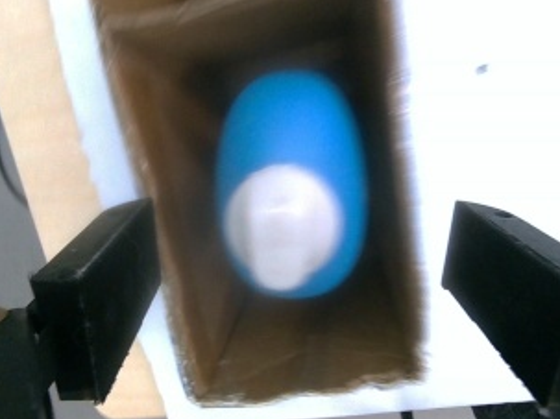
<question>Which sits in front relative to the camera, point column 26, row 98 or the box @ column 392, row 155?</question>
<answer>the box @ column 392, row 155</answer>
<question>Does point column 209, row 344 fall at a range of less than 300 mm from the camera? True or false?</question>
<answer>true</answer>
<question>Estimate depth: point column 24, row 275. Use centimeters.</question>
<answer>110.6 cm</answer>
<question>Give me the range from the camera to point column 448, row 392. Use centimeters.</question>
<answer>32.7 cm</answer>
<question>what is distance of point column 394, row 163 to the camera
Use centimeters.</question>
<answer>14.0 cm</answer>
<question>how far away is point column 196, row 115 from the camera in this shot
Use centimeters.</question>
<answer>22.1 cm</answer>
